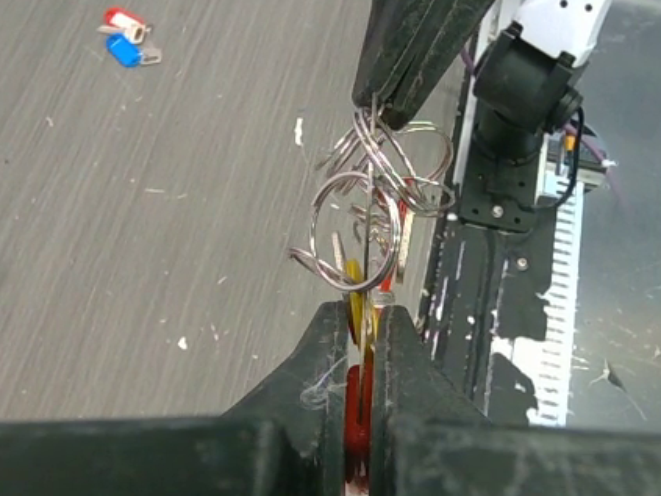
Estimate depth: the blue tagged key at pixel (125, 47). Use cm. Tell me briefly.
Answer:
The distance from the camera to the blue tagged key at pixel (125, 47) is 65.1 centimetres.
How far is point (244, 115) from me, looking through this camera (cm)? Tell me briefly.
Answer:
From where the picture was taken, point (244, 115) is about 62.4 centimetres away.
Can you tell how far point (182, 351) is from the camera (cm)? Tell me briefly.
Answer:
From where the picture was taken, point (182, 351) is about 52.5 centimetres away.
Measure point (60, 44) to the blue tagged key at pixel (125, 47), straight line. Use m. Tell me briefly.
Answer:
From point (60, 44) to the blue tagged key at pixel (125, 47) it is 0.072 metres.
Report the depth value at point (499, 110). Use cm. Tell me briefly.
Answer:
Measured from the camera, point (499, 110) is 51.2 centimetres away.
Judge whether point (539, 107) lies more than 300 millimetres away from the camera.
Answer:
yes
